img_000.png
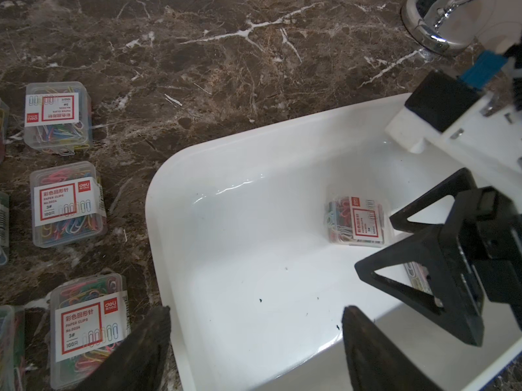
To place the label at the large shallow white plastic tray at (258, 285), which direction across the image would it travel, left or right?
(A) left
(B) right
(B)
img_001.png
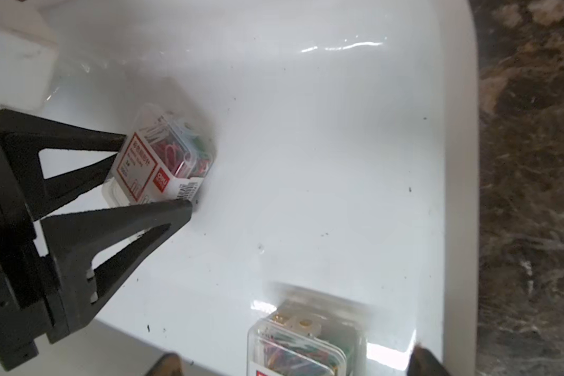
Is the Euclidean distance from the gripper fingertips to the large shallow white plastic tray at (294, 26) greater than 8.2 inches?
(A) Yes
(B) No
(B)
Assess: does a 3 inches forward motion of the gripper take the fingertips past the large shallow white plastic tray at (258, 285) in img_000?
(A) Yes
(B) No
(B)
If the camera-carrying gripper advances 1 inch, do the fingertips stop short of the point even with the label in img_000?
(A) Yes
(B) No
(A)
